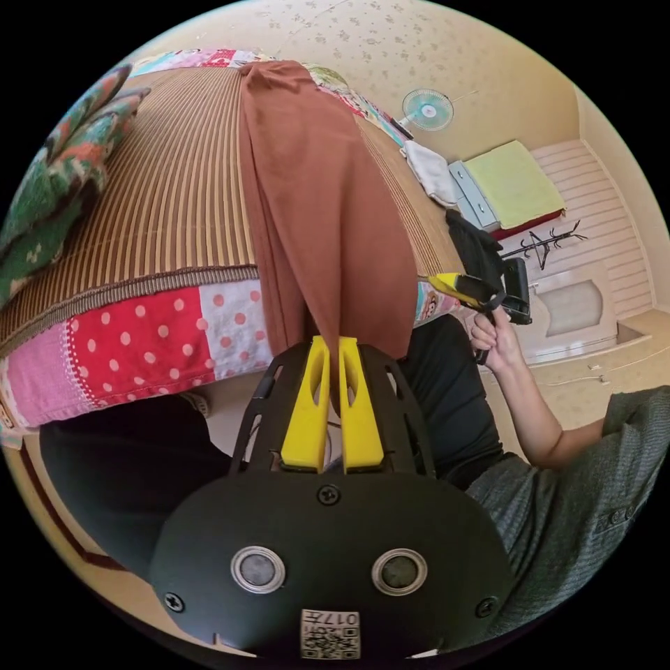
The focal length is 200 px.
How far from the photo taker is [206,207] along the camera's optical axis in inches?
5.64

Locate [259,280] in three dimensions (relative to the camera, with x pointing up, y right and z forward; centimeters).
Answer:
(5.7, -7.3, 16.9)

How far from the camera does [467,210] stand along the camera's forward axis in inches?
67.91

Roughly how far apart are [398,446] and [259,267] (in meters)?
0.174

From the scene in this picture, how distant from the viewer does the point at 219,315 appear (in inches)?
5.98

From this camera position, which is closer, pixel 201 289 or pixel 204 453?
pixel 201 289

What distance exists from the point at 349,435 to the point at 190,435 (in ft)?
0.837

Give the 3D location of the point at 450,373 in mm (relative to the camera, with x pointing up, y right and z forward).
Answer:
(-81, 291, 459)

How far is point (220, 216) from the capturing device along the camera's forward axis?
0.151 meters

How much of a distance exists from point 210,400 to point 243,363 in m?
0.690

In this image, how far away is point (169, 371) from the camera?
0.432 feet

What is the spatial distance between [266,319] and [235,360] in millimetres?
52

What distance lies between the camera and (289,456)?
2.40 inches

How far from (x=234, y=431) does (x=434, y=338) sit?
83.2 centimetres

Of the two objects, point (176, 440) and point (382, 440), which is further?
point (176, 440)

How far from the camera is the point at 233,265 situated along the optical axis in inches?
5.99

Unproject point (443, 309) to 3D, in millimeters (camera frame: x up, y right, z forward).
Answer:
(91, 296, 505)

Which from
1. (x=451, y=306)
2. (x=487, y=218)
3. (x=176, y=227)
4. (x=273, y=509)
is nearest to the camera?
(x=273, y=509)

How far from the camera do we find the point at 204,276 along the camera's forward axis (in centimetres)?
13.9

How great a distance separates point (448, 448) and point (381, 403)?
413 mm

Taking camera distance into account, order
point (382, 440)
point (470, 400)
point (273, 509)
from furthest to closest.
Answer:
point (470, 400), point (382, 440), point (273, 509)

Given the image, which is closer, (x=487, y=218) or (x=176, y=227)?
(x=176, y=227)

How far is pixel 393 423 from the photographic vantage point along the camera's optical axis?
0.073m
